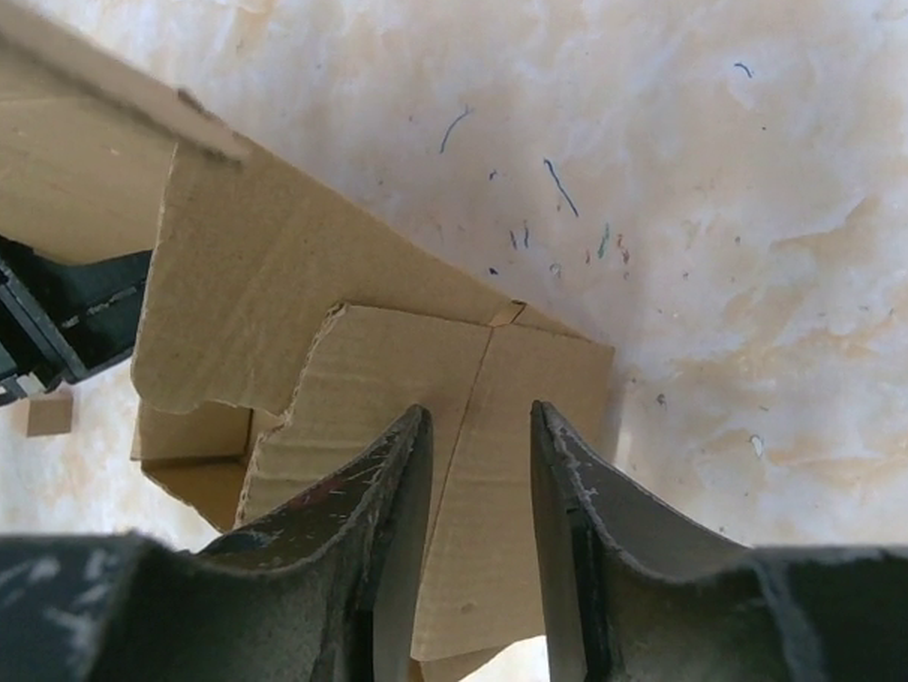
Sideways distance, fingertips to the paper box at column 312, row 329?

Left 0.033 m

